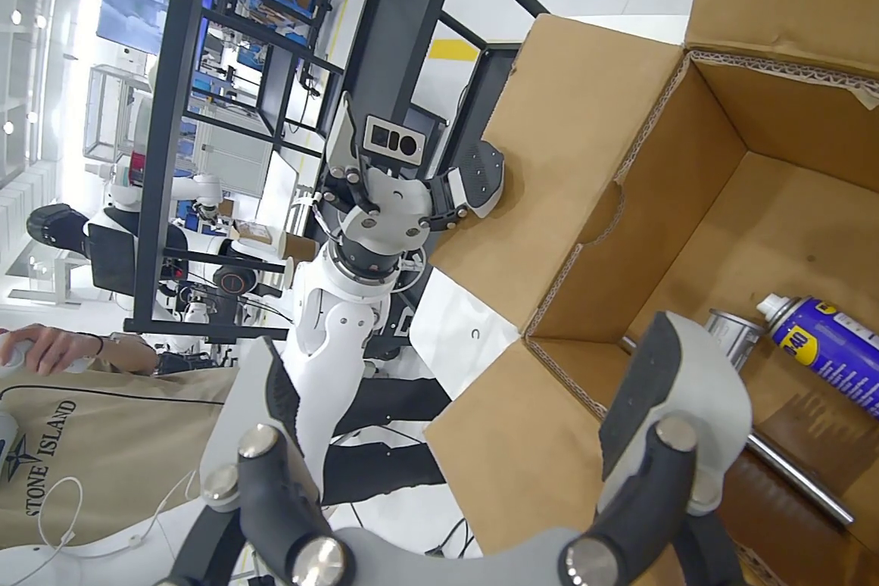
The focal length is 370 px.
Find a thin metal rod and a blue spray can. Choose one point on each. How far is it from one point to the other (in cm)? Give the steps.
Thin metal rod: at (794, 478), depth ≈ 26.8 cm
Blue spray can: at (846, 358), depth ≈ 23.3 cm
Gap in the image plane ≈ 9.7 cm
Depth gap = 26.8 − 23.3 = 3.5 cm
Distance = √(gap in the image plane² + depth gap²) = √(9.7² + 3.5²) = 10.3 cm
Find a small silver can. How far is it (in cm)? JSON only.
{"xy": [730, 334], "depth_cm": 29.1}
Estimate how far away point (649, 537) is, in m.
0.062
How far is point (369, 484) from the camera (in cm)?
93.9
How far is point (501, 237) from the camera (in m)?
0.312
